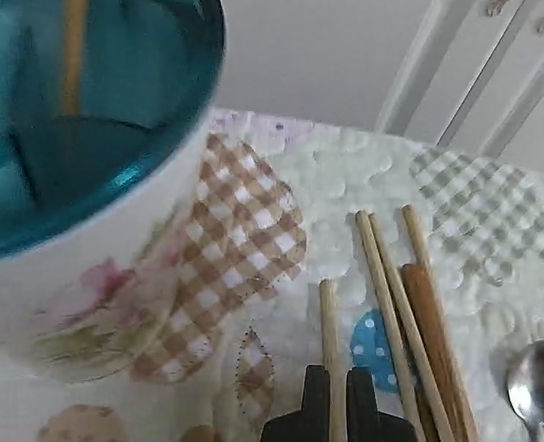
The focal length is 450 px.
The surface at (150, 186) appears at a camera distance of 0.09m.
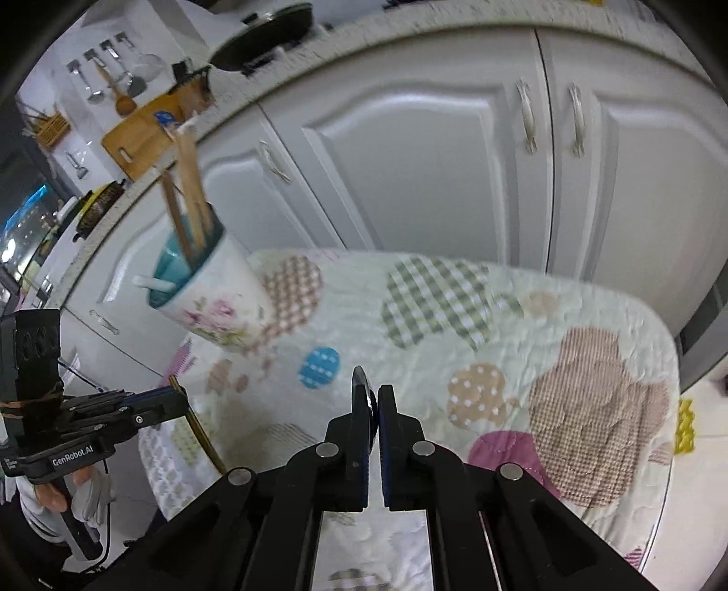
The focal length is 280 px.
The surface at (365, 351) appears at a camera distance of 0.24m.
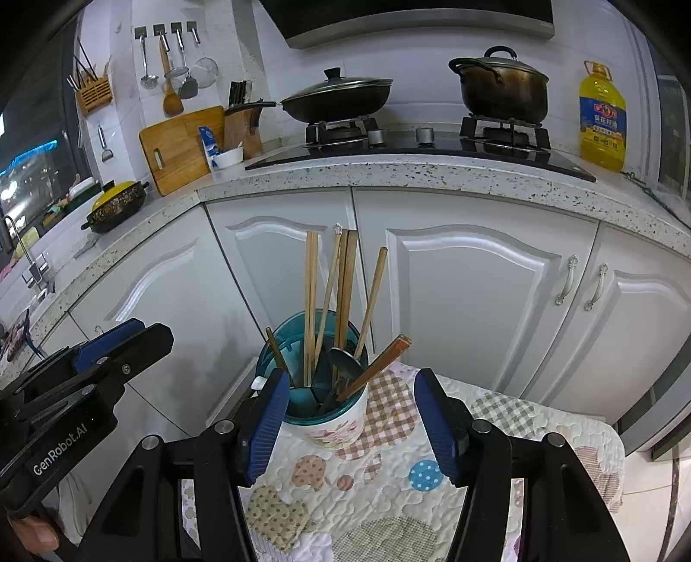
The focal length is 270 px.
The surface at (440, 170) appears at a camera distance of 0.33m.
